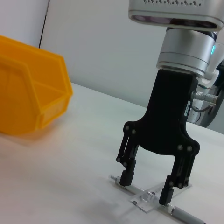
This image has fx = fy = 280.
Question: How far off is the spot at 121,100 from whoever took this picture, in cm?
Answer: ~82.2cm.

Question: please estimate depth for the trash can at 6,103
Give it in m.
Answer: ~0.415m.

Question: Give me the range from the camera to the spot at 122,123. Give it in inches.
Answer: ~25.3in.

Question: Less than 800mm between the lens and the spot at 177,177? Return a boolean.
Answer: True

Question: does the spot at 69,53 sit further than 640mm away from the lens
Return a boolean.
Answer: True

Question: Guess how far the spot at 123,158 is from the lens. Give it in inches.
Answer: ~13.5in.

